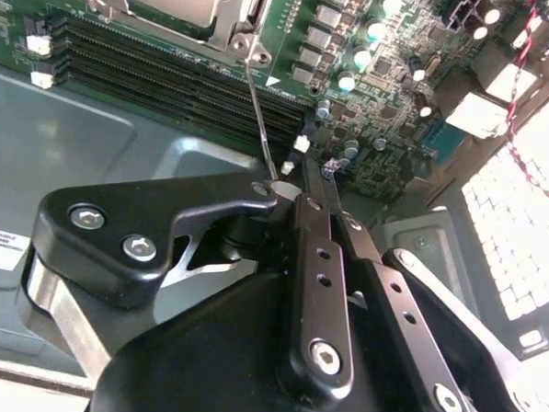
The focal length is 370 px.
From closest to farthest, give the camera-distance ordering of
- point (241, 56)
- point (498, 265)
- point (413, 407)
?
point (413, 407) → point (498, 265) → point (241, 56)

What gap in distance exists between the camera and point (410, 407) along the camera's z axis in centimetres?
6.4

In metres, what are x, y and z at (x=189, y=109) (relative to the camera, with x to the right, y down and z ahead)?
(-0.049, -0.056, 0.213)

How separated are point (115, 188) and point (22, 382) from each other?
86 mm

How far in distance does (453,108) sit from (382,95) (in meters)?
0.040

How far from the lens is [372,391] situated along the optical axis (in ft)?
0.226

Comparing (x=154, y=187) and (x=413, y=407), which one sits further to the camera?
(x=154, y=187)

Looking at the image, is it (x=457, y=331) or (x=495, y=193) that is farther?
(x=495, y=193)

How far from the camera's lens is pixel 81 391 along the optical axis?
0.124 m

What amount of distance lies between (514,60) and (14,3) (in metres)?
0.237

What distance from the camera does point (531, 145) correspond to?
151 millimetres

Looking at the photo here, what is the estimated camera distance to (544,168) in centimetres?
14.1

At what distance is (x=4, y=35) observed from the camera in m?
0.195

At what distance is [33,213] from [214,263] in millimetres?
105

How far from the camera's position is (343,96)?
197 mm

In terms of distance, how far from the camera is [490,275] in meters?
0.149

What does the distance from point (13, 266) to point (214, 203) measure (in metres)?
0.101

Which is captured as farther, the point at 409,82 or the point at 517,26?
the point at 409,82

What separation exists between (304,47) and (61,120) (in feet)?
0.454

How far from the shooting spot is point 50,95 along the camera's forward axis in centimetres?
21.0

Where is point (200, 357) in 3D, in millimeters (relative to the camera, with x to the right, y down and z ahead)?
(-12, 26, 62)

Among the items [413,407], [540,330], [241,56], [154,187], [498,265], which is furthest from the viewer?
[241,56]

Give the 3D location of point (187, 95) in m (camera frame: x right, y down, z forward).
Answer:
(-0.049, -0.063, 0.206)
